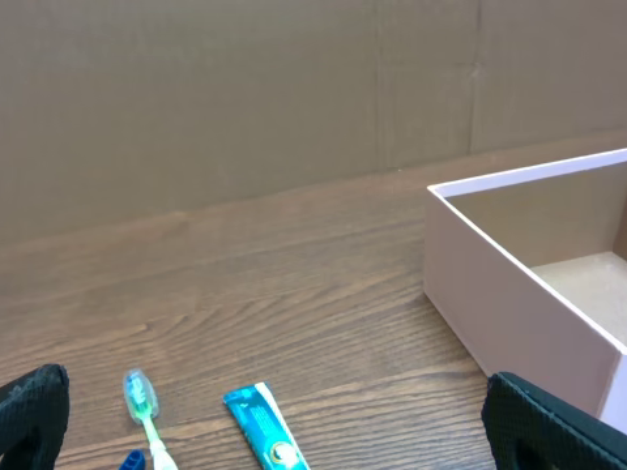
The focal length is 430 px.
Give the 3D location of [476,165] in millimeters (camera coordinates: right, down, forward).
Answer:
(231, -100, 627)

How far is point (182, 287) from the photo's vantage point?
17.04 inches

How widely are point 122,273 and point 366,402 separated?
1.042ft

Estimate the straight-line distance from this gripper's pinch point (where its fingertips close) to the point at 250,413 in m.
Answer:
0.203

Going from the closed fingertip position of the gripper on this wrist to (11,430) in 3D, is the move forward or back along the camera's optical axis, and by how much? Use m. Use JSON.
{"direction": "back", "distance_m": 0.024}

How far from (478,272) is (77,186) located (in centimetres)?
50.7

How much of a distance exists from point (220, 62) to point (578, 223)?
16.65 inches

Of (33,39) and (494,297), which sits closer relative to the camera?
(494,297)

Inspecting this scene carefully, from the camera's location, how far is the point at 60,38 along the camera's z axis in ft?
1.514

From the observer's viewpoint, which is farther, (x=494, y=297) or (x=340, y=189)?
(x=340, y=189)

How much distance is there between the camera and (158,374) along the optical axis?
32.9 cm

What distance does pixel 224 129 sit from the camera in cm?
55.8

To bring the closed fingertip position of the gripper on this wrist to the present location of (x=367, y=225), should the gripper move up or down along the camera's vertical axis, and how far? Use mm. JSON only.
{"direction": "up", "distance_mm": 46}

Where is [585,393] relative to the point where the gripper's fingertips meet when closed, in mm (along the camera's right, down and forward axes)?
(136, 40, 112)

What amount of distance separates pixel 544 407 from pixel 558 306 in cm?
15.3

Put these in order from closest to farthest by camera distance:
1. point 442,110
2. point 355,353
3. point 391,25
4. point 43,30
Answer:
1. point 355,353
2. point 43,30
3. point 391,25
4. point 442,110

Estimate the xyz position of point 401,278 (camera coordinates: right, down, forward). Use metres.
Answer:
(0.083, 0.042, 0.411)

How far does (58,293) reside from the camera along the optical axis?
0.446 meters

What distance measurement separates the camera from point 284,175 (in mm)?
610

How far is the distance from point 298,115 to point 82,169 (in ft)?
0.970

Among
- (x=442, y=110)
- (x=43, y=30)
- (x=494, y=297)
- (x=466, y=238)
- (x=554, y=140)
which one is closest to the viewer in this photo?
(x=494, y=297)

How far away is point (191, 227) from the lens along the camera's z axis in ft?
1.799

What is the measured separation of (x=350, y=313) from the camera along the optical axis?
0.373 meters

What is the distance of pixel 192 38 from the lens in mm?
497

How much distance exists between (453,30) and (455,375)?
0.461 metres

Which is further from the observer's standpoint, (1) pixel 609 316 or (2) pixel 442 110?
(2) pixel 442 110

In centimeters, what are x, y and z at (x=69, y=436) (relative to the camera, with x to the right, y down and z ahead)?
(-17.2, 14.3, 28.4)
